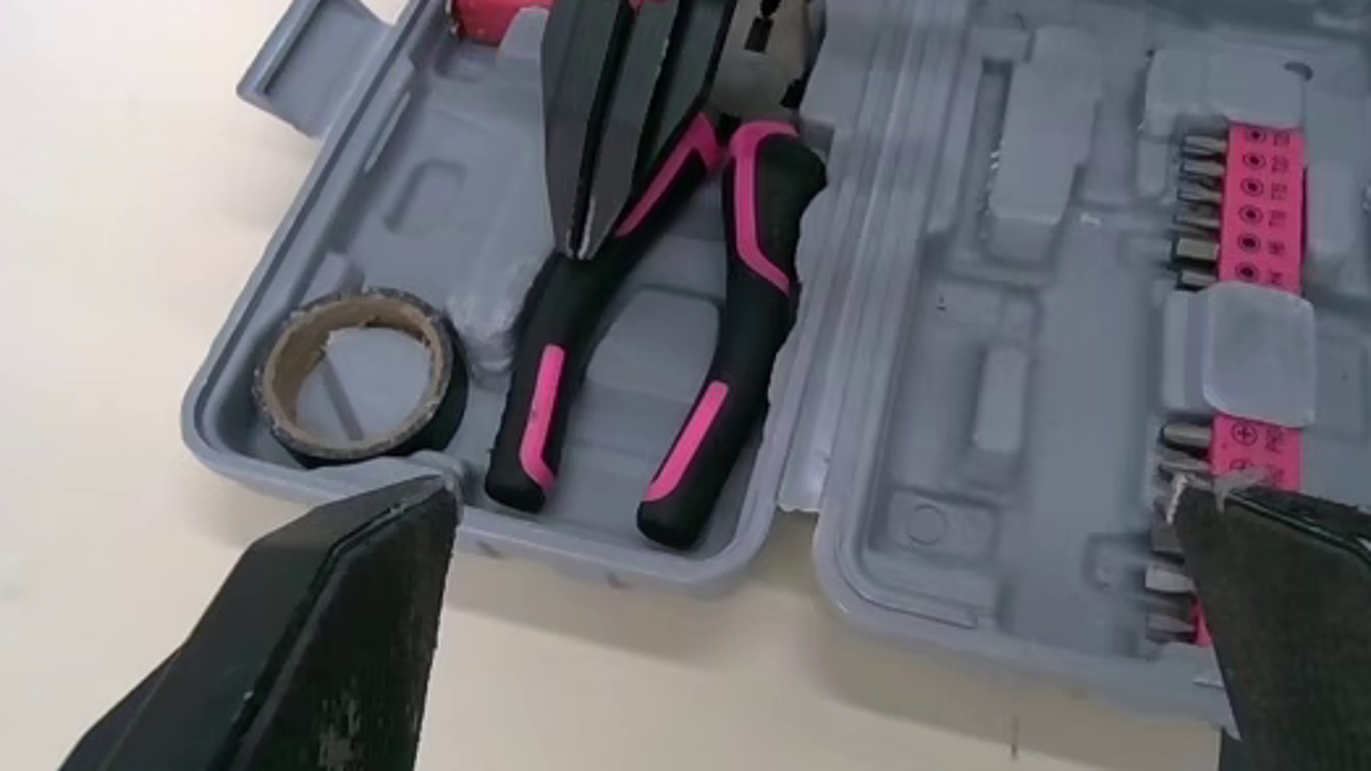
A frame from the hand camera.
[request] What's the minimum gripper opening that fits around the tape roll? Tell me briefly.
[reply] Width-wise, the tape roll comes in at 1.7 inches.
[request] How much is the distance from the tape roll located at column 297, row 355 to the pliers located at column 769, row 182? Answer in a sentence.
[reply] The estimated distance from the pliers located at column 769, row 182 to the tape roll located at column 297, row 355 is 4.3 inches.
[request] Guess how far the pliers is from the lens. Answer in a sentence.
[reply] The z-distance from the camera to the pliers is 8.9 inches.
